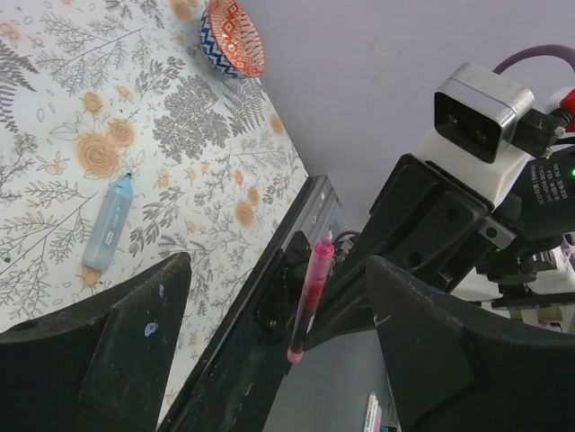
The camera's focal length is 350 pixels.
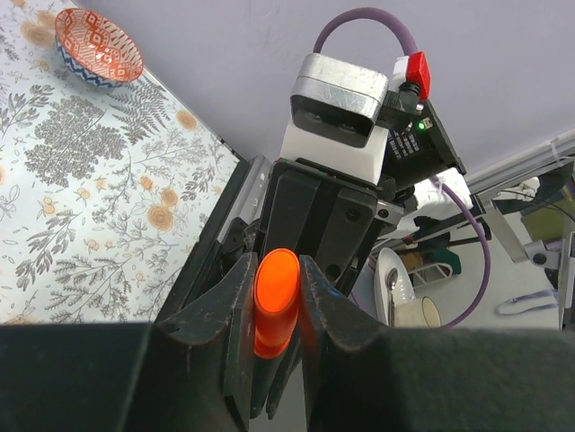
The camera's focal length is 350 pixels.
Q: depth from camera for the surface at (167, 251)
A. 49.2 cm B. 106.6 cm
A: A.
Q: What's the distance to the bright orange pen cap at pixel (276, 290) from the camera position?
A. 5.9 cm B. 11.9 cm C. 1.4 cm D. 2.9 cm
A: B.
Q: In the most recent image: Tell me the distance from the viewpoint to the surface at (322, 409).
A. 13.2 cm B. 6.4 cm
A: B.
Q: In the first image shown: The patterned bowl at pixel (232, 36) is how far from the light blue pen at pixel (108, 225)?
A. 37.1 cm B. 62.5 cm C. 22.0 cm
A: A.
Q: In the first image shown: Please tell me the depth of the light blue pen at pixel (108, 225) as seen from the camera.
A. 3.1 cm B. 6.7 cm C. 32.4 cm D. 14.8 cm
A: C.
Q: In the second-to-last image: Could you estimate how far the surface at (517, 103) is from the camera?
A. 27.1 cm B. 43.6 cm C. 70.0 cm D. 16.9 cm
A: D.
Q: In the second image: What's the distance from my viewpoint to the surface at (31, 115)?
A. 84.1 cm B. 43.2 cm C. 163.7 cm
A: B.
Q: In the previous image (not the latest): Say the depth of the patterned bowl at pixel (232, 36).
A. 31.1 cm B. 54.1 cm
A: B.
